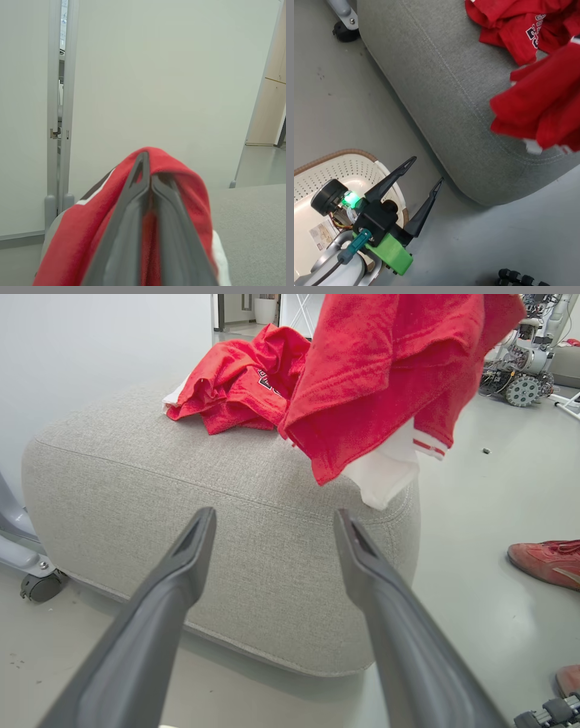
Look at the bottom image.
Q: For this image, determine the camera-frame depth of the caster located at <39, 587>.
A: About 50.1cm
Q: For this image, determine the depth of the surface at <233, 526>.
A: About 30.4cm
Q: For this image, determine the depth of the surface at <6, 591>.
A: About 51.9cm
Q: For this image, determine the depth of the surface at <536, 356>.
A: About 202.6cm
